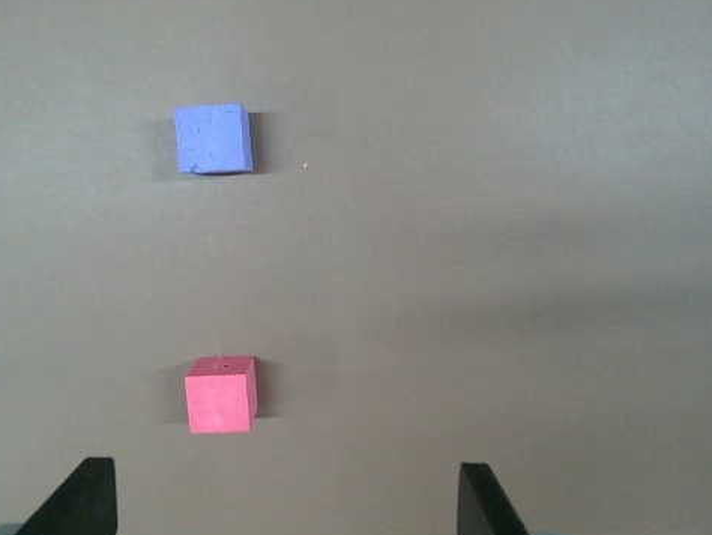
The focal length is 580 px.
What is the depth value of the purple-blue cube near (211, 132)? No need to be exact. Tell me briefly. Approximately 529 mm.
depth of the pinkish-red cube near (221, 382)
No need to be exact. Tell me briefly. 564 mm.
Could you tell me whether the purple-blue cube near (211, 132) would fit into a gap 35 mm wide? No
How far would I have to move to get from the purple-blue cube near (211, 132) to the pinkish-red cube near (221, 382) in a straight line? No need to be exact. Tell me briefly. approx 236 mm
